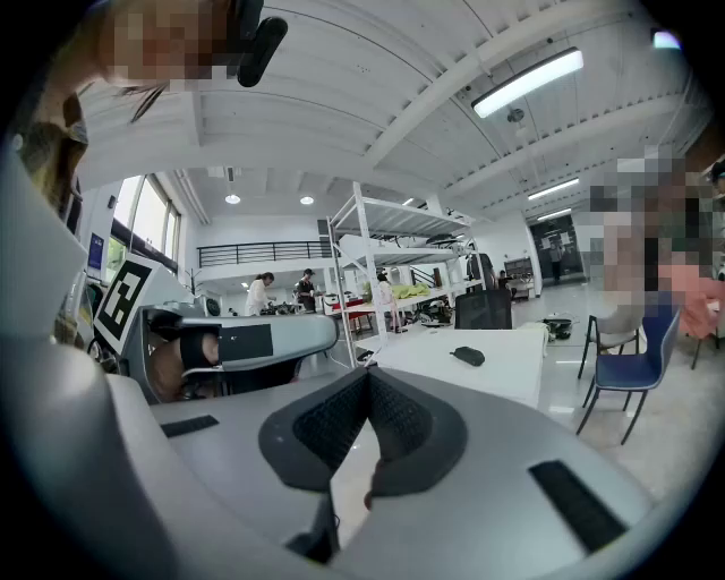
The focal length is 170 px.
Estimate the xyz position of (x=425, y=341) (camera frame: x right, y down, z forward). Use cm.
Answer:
(39.5, 38.0, 107.2)

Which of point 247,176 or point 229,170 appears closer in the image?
point 229,170

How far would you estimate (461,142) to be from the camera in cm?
178.9

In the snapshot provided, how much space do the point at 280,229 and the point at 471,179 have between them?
24.005 feet

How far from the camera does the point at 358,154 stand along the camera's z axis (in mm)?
1987

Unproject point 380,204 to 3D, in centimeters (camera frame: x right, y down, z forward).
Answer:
(11.9, -67.1, 135.6)

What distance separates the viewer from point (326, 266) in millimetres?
7742

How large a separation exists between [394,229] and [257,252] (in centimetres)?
675.4

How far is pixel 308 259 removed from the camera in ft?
24.293

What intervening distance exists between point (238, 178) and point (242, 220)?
246.1 centimetres

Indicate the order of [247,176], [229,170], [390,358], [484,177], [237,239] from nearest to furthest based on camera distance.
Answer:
[390,358] → [484,177] → [229,170] → [247,176] → [237,239]

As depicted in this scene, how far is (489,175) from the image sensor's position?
7.584ft

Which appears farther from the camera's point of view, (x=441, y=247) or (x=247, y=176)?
(x=247, y=176)

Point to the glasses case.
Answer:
(468, 356)

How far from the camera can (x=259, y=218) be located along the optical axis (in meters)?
6.613

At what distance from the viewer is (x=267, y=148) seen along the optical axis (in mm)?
1416

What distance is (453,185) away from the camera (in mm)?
2894

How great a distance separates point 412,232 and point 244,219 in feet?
24.497
